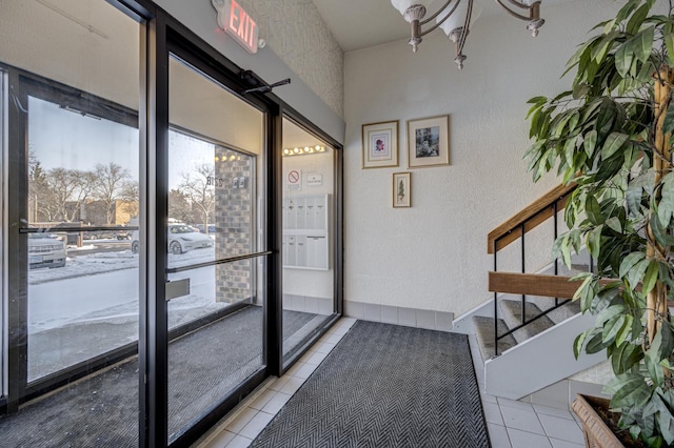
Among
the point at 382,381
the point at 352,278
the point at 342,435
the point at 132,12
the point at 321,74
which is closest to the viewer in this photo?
the point at 132,12

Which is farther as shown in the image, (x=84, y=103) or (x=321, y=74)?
(x=321, y=74)

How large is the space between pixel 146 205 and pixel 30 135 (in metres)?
0.96

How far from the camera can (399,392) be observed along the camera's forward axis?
2014 millimetres

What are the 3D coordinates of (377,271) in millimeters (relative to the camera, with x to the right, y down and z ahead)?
(494, 584, 3373)

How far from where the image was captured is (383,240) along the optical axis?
3344 mm

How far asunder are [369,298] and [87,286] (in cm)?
263

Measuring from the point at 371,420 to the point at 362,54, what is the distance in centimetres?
375

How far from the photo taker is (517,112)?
112 inches

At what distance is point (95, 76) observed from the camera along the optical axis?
173 cm

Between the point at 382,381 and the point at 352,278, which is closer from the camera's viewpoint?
the point at 382,381

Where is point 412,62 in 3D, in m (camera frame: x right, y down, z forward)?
(0.87, -1.87, 3.20)

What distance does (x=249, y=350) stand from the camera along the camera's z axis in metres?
2.26

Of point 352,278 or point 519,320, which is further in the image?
point 352,278

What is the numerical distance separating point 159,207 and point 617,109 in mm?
1873

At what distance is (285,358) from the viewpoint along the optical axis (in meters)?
2.43

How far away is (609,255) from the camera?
3.44ft

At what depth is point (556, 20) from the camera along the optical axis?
9.04 feet

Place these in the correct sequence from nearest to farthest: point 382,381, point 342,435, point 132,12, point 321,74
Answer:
point 132,12 < point 342,435 < point 382,381 < point 321,74

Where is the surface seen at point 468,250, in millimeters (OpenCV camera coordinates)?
(1431, 293, 3020)

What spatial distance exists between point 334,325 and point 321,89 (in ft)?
8.65

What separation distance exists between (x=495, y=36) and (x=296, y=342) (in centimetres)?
380

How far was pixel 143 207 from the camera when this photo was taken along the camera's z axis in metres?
1.28
